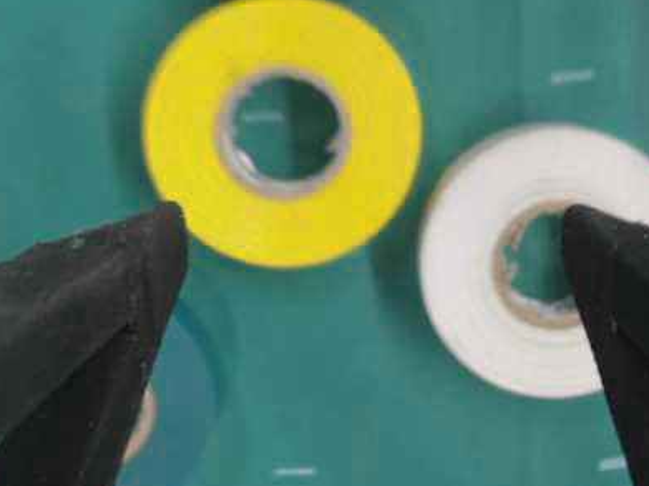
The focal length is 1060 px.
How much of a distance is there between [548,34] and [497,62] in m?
0.02

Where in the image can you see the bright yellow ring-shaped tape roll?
(283, 131)

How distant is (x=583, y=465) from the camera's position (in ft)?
1.08

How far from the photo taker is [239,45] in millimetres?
287

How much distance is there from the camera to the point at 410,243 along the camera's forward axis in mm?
315

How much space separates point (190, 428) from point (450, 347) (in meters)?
0.08

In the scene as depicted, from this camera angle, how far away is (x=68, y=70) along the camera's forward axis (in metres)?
0.31

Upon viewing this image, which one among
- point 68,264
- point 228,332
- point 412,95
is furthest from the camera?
point 228,332

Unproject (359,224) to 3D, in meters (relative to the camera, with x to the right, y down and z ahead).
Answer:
(0.010, -0.005, 0.294)

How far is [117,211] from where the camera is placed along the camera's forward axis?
314 mm

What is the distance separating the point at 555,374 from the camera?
0.30 meters

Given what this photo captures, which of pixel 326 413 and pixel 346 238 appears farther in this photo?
pixel 326 413

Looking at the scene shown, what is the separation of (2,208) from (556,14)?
0.566 feet

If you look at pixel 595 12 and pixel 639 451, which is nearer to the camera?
pixel 639 451

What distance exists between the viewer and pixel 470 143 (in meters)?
0.31

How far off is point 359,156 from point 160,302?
0.15 m

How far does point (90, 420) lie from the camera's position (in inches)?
5.15

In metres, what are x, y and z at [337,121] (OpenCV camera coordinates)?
(0.004, -0.035, 0.308)
